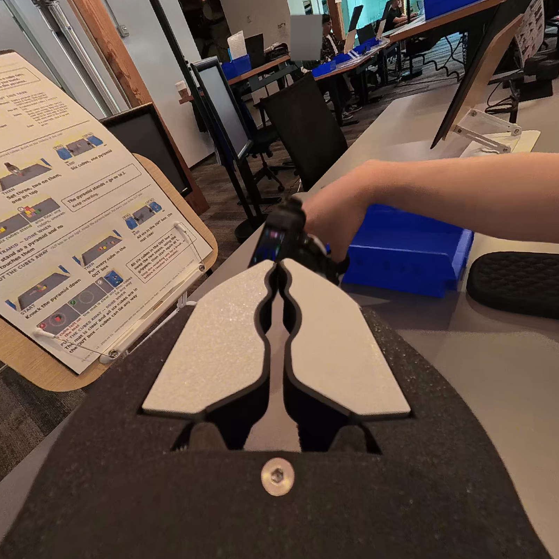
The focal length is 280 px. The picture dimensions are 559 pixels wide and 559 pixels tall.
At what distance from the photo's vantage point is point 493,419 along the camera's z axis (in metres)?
0.32

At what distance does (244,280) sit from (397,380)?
0.06m

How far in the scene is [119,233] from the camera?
1.432ft

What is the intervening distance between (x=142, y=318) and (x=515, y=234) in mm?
506

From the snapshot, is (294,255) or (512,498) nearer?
(512,498)

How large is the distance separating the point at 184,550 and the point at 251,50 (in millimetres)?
3160

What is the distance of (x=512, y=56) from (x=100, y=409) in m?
3.15

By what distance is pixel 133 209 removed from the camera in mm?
456

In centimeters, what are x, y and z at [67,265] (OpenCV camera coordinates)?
(-29.1, -1.9, 38.7)

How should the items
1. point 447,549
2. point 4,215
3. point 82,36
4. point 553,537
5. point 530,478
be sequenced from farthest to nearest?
point 82,36, point 4,215, point 530,478, point 553,537, point 447,549

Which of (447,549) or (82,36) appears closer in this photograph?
(447,549)

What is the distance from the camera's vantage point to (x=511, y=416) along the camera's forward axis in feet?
1.03

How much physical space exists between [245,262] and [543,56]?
157.3 centimetres

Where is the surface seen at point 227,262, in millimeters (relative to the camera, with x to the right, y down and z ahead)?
(-143, -45, 770)

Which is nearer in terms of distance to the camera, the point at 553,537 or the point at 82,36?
the point at 553,537

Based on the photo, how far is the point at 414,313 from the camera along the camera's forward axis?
45.7 centimetres

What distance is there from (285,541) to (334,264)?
12.99 inches

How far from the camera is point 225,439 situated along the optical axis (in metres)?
0.07

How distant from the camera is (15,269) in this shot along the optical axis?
1.155 ft

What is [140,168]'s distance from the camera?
475 millimetres

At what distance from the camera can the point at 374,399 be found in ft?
0.22

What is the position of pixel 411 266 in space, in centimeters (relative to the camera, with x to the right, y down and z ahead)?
(20.5, -2.1, 43.9)

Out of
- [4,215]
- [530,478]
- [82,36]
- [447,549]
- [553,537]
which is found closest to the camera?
[447,549]
